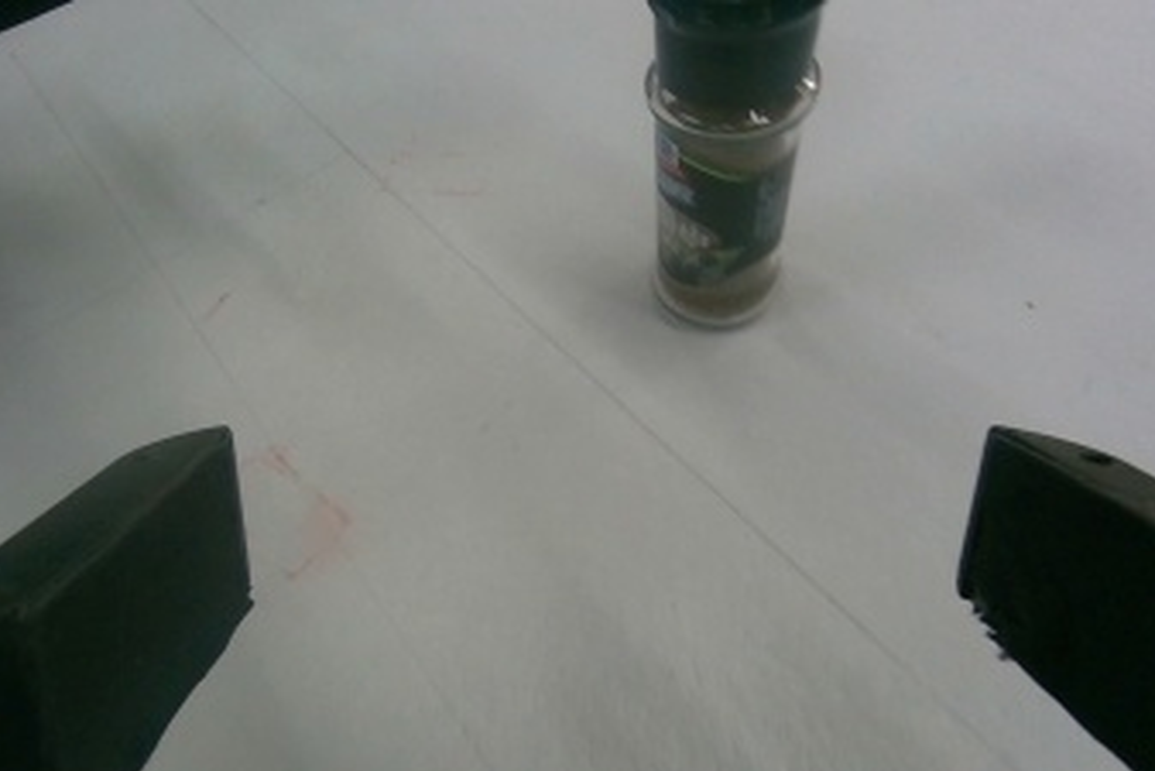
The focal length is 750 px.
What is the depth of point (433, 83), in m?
0.334
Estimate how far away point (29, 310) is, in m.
0.292
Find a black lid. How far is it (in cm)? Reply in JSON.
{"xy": [735, 42], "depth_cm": 15.7}
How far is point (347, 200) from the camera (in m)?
0.299
